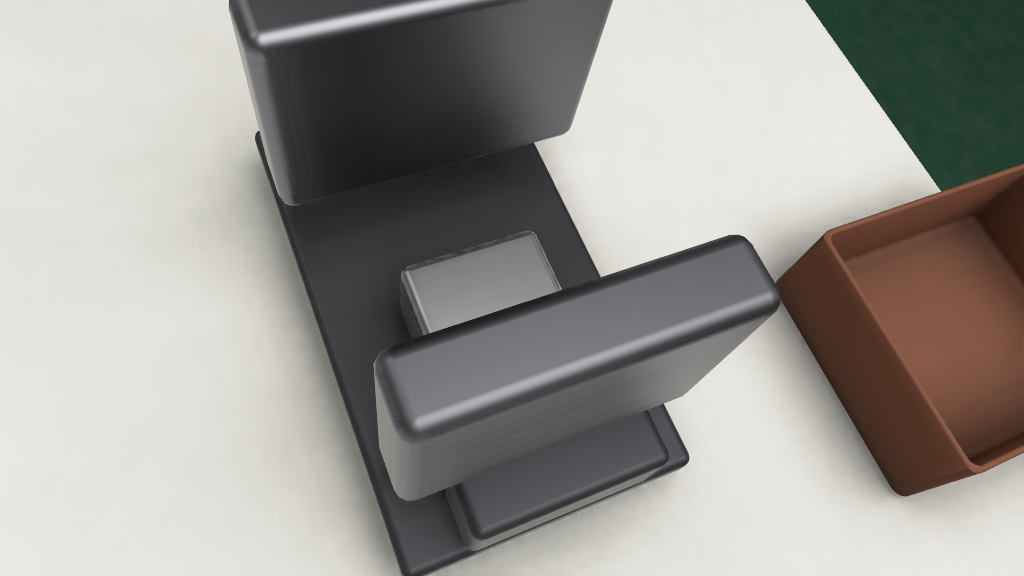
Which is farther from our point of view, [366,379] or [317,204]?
[317,204]

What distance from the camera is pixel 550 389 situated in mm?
206

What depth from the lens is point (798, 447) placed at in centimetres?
36.9

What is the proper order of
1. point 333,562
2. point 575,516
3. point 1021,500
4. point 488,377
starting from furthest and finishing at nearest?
1. point 1021,500
2. point 575,516
3. point 333,562
4. point 488,377

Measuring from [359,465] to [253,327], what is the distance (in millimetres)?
82

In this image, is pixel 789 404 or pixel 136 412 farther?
pixel 789 404

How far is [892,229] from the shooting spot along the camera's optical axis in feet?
1.298

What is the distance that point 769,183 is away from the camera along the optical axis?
435mm

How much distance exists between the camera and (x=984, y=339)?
1.334 ft

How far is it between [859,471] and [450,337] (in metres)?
0.254

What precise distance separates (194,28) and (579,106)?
21.7 centimetres

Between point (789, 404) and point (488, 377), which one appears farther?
point (789, 404)

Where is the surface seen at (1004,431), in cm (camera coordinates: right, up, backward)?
(24.4, -7.1, -38.5)

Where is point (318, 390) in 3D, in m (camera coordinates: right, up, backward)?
(-0.087, -0.046, -0.350)

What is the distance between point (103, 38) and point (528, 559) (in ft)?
1.139

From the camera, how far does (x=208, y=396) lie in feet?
1.121

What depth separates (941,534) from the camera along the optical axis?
361 millimetres

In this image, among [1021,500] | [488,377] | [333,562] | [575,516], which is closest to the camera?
[488,377]

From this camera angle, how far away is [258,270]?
371 millimetres

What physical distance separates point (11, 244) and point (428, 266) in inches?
8.06

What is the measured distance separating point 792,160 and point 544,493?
26.9 centimetres

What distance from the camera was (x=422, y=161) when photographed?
12.46 inches

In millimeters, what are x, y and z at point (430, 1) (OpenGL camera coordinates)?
(-26, 90, -245)
